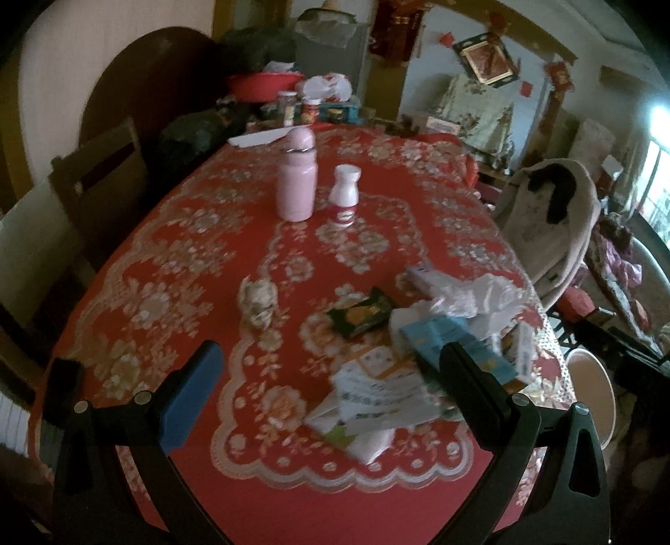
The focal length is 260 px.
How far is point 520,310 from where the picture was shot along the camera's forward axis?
25.8cm

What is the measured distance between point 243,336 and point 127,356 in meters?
0.162

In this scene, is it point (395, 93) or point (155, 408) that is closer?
point (155, 408)

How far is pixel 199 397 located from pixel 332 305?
0.263 metres

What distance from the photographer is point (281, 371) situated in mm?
266

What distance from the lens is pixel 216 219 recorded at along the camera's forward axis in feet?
1.465

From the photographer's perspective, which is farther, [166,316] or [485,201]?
[485,201]

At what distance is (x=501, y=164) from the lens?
8.127 ft

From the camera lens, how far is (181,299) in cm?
31.1

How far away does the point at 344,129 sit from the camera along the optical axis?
82.3 centimetres

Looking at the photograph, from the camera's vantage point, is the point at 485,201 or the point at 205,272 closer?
the point at 205,272

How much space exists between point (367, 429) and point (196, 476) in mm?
175

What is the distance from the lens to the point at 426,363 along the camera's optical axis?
238 millimetres

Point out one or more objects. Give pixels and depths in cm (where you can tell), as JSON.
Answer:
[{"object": "small crumpled wad", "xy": [258, 300], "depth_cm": 28.2}, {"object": "pink flask", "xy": [297, 185], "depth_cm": 41.3}, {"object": "white bottle", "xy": [344, 195], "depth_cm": 42.8}, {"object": "dark green wrapper", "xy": [362, 317], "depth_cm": 30.4}, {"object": "wooden chair", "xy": [96, 176]}, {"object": "white printed bag", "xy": [377, 394], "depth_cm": 21.4}]

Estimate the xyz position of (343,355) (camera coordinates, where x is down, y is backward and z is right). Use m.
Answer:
(0.095, -0.291, 0.014)

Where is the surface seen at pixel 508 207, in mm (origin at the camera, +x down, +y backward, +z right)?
(-321, -999, 853)

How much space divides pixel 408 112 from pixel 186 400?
118.56 inches

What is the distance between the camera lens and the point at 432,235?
0.499m
